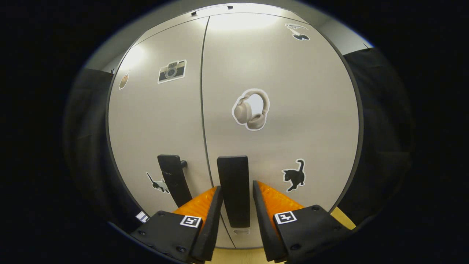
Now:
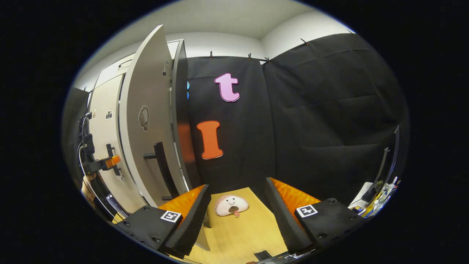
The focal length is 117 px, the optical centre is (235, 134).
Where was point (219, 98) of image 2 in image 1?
hidden
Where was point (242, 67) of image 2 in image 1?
hidden
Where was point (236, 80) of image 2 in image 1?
hidden
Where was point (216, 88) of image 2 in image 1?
hidden
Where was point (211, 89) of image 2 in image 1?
hidden
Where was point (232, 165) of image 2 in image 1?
hidden
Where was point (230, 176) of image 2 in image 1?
hidden
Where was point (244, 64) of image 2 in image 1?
hidden
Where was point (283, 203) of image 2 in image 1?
on the gripper
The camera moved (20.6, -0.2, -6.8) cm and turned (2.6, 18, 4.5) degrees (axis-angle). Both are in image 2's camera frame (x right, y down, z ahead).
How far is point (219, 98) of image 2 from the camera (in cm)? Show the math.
In image 1: hidden, so can't triangulate
Estimated depth ≈ 92.3 cm
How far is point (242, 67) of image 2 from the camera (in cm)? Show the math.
In image 1: hidden, so can't triangulate
Estimated depth ≈ 100.0 cm
